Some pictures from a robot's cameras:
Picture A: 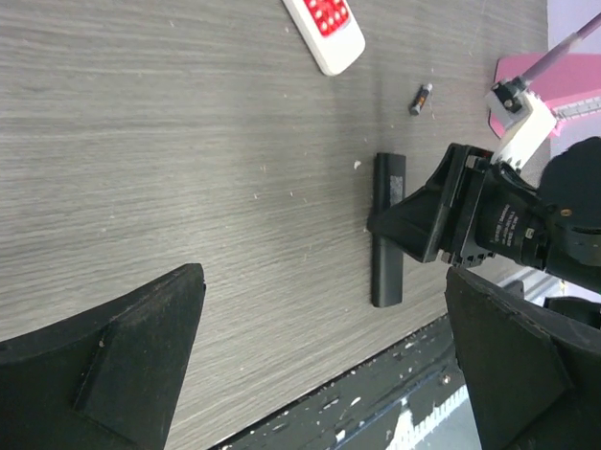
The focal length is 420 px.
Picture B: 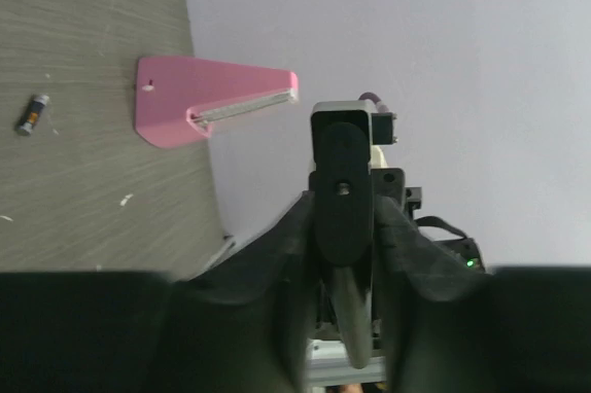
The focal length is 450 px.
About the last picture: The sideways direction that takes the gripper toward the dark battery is left.
